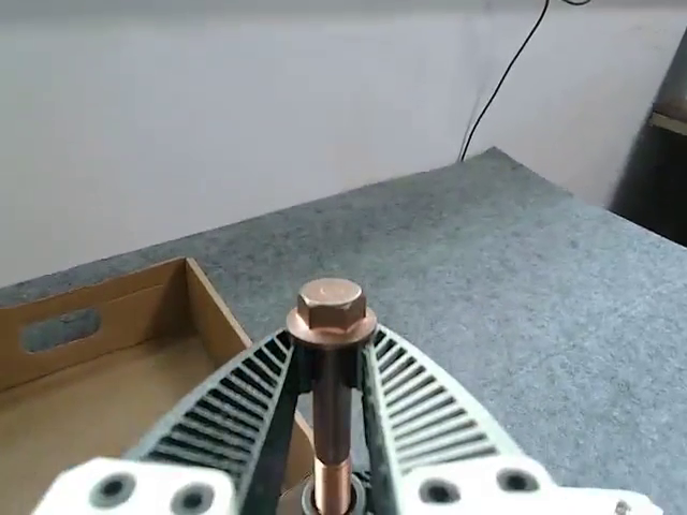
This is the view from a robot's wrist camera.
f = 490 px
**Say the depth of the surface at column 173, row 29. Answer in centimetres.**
approx. 45.7 cm

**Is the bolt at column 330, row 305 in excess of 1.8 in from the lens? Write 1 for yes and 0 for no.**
1

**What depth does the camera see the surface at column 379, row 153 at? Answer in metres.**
approx. 0.680 m

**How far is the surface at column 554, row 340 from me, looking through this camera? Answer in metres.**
approx. 0.446 m

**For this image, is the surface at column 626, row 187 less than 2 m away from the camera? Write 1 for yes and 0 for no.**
1

